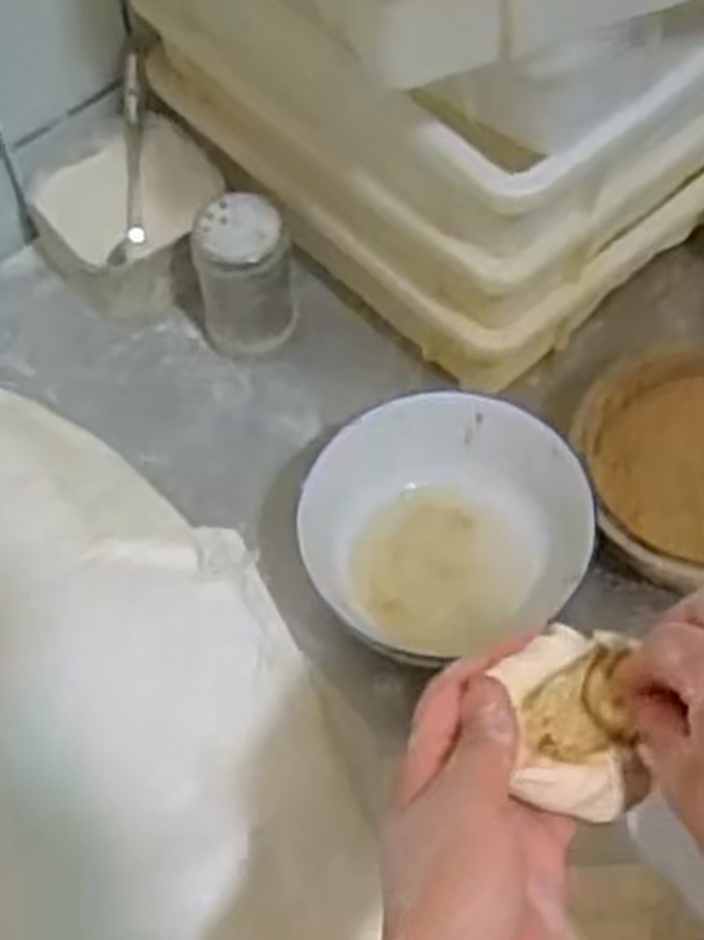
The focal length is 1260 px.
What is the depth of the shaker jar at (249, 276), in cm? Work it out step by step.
Edges: (233, 192), (256, 358)
Physical size ≈ 9.3 cm
Size in pixels = √((256 − 233)² + (358 − 192)²) = 168 px
Distance = focal length × physical size / size in pixels = 1260 × 9.3 / 168 = 69.8 cm
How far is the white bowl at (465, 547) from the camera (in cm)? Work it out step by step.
Edges: (296, 530), (596, 530)
Physical size ≈ 15.4 cm
Size in pixels = 596 − 296 = 300 px
Distance = focal length × physical size / size in pixels = 1260 × 15.4 / 300 = 64.7 cm
